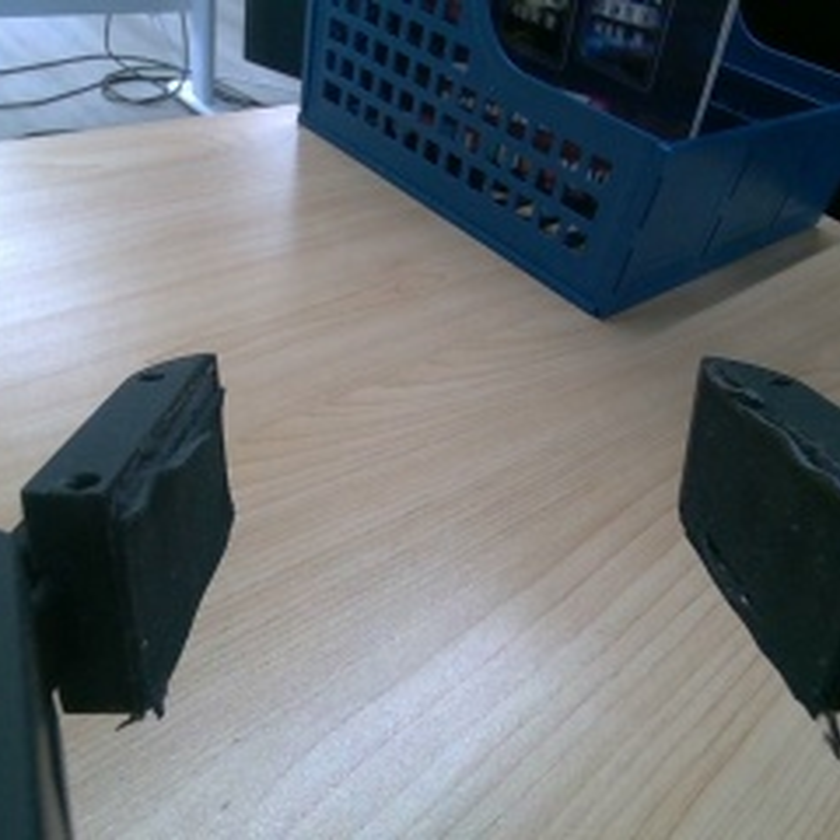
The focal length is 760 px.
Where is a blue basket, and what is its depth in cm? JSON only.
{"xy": [617, 208], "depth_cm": 34.8}
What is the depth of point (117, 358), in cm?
29.3
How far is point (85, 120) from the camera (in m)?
1.799
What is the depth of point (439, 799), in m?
0.190
